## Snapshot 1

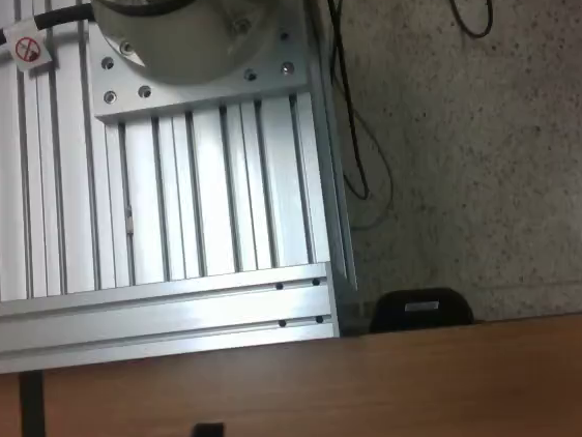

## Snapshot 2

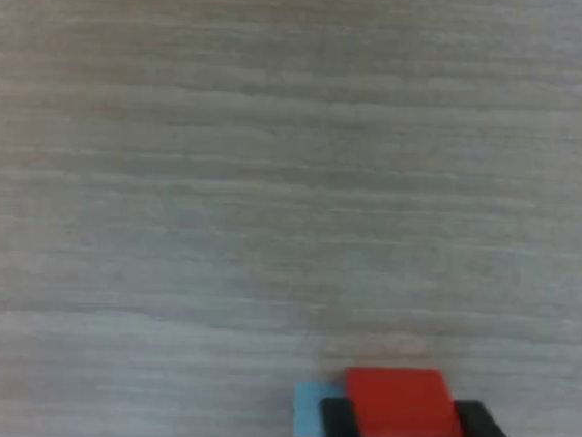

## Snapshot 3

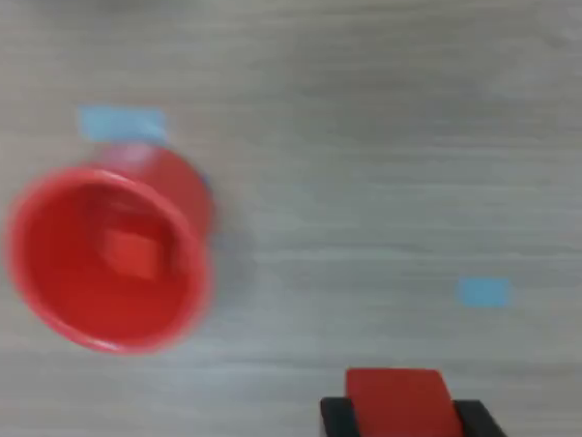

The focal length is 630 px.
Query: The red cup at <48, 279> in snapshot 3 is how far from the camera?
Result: ~30.9cm
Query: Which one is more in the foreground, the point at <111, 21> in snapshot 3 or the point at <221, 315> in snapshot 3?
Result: the point at <111, 21> in snapshot 3
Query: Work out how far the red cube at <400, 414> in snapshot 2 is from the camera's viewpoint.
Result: ~15.5cm
